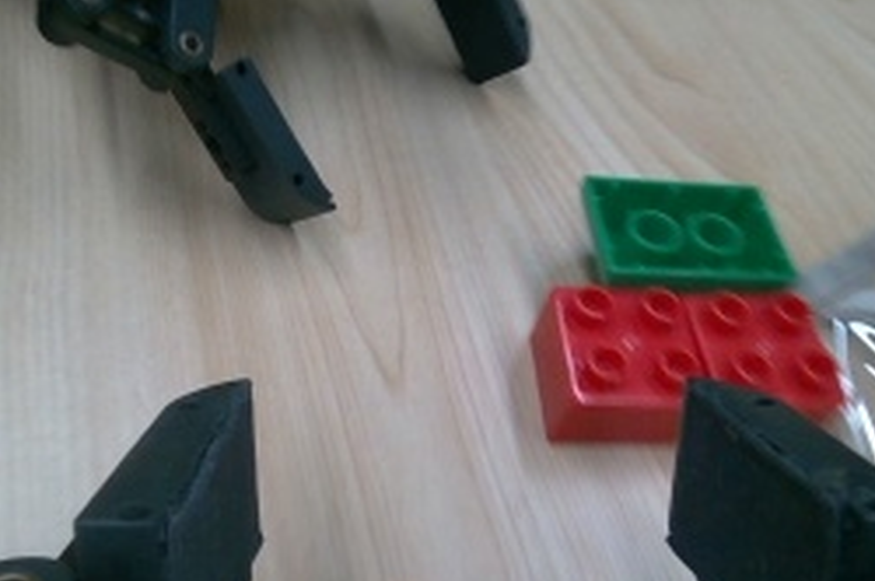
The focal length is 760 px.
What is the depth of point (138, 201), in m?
0.196
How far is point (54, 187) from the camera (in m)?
0.195
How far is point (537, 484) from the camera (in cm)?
16.7
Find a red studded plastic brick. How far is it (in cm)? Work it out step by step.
Position in the image: (617, 355)
Opposite edges: (537, 364), (701, 364)
Span in the image = 701 - 537 = 164 px
Physical span ≈ 3.6 cm
Depth = focal length * physical span / span in the image = 760 * 3.6 / 164 = 16.7 cm
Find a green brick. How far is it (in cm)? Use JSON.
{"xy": [684, 232], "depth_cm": 19.4}
